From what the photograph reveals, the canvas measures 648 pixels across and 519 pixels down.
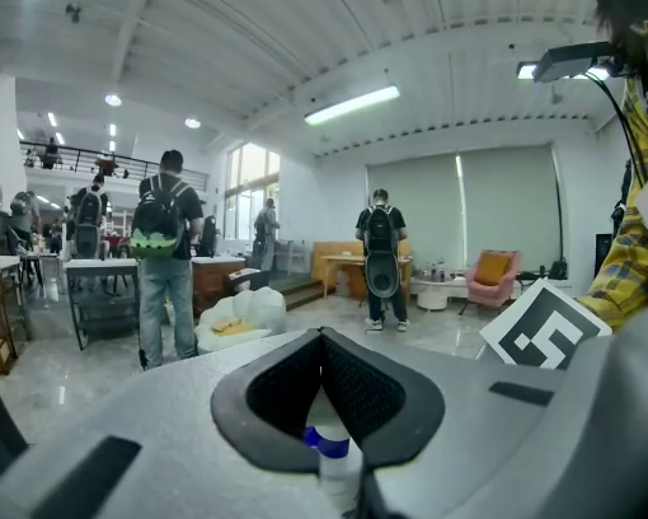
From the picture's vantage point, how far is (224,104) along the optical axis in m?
2.01

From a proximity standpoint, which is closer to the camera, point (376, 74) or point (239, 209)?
point (376, 74)

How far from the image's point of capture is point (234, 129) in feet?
7.69

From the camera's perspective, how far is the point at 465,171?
268.5 centimetres

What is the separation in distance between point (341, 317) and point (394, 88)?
287.2 centimetres

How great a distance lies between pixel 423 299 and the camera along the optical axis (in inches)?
112.02

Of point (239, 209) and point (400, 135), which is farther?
point (239, 209)

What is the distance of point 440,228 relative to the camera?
307.8 centimetres

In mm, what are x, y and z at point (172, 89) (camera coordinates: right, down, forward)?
(-1929, -2092, 1450)

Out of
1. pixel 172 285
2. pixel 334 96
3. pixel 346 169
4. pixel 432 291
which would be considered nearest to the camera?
pixel 172 285

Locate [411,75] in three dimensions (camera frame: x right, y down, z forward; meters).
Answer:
(1.042, -2.071, 1.518)

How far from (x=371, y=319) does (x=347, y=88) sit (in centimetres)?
294.2

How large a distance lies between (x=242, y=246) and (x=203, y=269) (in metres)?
2.63

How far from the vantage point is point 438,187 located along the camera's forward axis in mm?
2991

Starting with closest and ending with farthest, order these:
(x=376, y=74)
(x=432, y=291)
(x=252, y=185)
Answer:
1. (x=376, y=74)
2. (x=432, y=291)
3. (x=252, y=185)

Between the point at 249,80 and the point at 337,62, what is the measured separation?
1074 mm

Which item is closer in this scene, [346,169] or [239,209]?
[346,169]

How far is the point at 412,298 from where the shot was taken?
3340mm

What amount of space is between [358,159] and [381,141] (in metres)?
0.58

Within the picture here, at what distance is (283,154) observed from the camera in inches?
128.87

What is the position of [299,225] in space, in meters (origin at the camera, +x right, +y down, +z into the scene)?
(-0.594, -0.807, 4.533)

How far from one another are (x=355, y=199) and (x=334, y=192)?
50.9 cm

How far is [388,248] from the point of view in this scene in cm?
216.6
